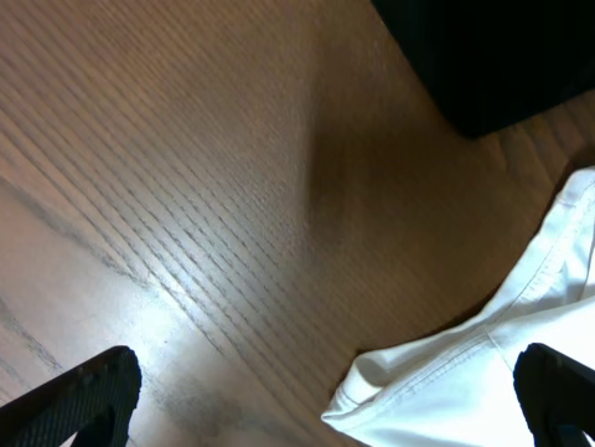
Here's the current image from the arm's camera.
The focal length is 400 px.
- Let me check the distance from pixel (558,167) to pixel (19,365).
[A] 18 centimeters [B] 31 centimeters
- [B]
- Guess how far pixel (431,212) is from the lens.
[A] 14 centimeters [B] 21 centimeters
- [B]
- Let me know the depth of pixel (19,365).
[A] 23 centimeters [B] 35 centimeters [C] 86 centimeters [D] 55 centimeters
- [A]
